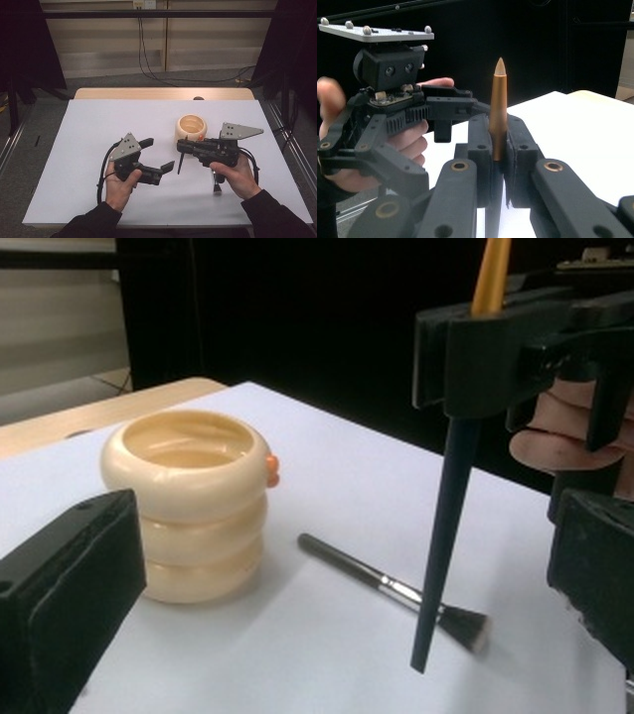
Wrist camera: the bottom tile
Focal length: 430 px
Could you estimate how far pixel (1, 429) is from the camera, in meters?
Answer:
I'd say 0.456 m.
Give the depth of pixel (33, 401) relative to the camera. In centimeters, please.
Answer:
142.5 cm.
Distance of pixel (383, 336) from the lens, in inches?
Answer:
It's 38.6 in away.
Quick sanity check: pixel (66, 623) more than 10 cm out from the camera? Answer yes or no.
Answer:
no
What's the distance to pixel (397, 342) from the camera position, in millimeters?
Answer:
968 mm or so.
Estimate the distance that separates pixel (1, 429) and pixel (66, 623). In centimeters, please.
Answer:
About 50.7 cm, straight-line.
